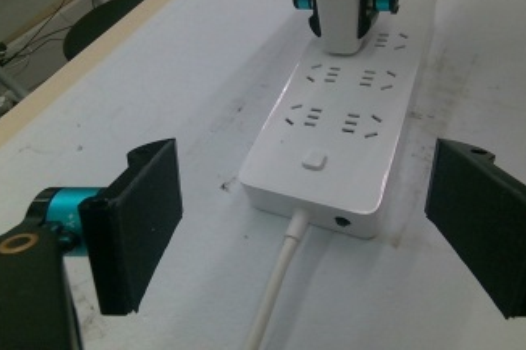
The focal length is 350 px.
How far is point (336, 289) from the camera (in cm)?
19.1
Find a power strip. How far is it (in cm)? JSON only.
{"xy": [318, 162], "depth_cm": 20.4}
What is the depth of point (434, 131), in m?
0.24
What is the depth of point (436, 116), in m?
0.24
